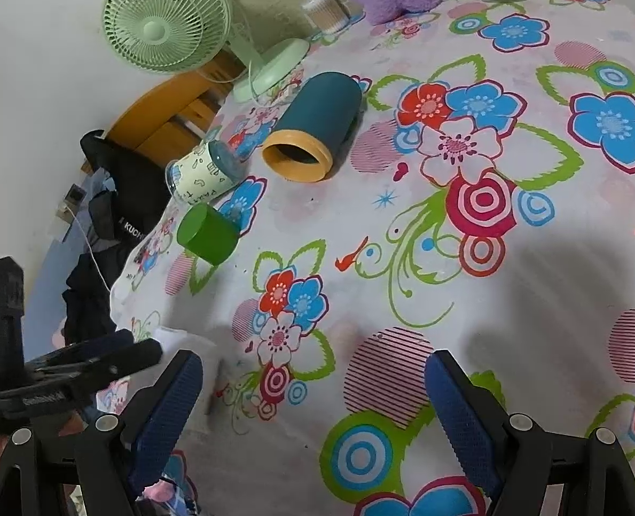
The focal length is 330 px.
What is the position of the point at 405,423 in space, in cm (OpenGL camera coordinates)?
(4.8, -8.9, -15.8)

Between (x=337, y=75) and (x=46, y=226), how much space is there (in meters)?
1.41

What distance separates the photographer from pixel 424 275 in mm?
194

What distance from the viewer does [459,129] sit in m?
0.23

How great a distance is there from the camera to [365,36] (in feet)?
1.34

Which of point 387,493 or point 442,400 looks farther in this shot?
point 387,493

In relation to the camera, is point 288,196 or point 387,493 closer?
point 387,493

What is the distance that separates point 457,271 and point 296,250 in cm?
13.6

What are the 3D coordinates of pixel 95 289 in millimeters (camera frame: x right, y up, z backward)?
(-791, -108, -980)

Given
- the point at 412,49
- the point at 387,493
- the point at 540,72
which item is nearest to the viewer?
the point at 387,493

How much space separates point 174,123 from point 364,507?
0.98 metres

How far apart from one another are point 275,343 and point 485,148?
212 millimetres

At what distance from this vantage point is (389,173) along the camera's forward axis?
252mm

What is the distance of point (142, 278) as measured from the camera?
443 mm

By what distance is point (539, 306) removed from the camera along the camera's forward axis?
14.4 centimetres

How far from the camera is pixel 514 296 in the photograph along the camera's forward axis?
0.508ft

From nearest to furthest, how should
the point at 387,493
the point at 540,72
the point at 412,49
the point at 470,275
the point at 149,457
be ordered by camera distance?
the point at 149,457 < the point at 387,493 < the point at 470,275 < the point at 540,72 < the point at 412,49

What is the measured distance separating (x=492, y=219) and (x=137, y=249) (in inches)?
30.95

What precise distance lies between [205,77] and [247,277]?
59.2 cm

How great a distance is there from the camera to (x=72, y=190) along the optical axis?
113.5 centimetres

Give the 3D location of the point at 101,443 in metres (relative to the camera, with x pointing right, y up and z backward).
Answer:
(-0.054, -0.046, -0.059)

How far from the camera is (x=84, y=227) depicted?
1117 millimetres

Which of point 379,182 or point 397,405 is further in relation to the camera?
point 379,182
